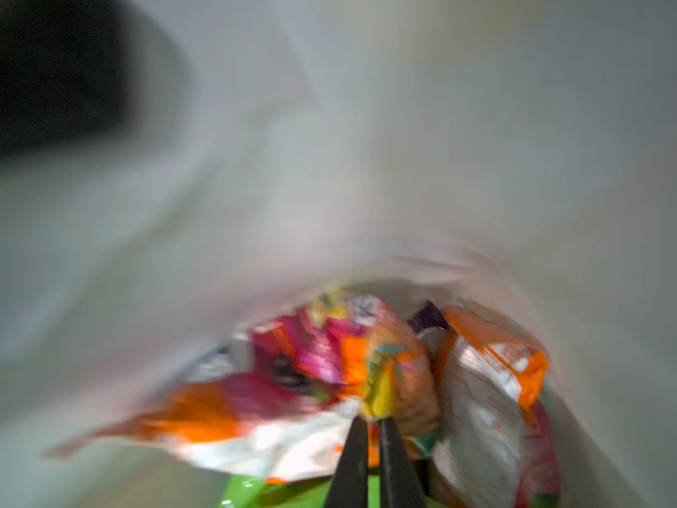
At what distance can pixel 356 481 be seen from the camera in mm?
64

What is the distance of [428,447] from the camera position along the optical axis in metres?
0.10

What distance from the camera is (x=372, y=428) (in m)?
0.09

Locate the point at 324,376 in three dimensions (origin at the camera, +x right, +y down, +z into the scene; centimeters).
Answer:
(-0.4, 4.1, 10.0)

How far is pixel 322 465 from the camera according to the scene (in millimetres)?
100

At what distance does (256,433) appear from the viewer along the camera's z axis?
9.4 cm

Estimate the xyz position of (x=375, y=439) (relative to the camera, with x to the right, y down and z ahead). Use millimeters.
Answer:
(12, 54, 85)

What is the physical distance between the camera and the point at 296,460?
0.10 metres

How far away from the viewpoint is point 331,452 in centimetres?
9.8

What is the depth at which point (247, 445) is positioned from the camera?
0.10 m

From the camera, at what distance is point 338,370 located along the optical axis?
99mm
